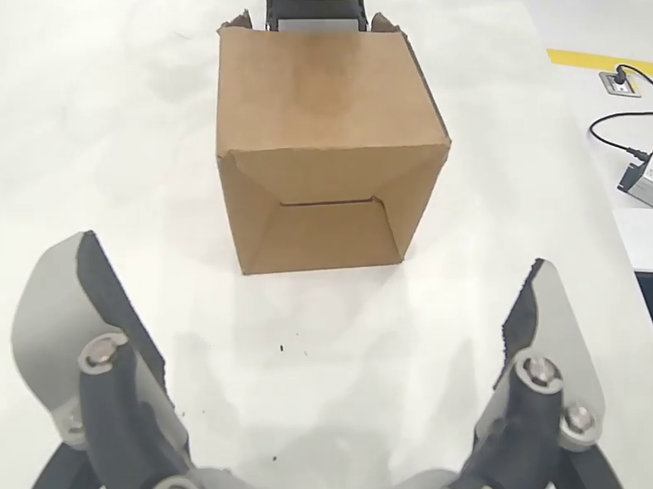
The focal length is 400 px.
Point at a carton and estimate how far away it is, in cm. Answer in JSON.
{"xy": [328, 130], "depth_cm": 13.8}
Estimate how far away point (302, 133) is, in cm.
13.6
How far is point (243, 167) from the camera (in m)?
0.136
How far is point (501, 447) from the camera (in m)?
0.068
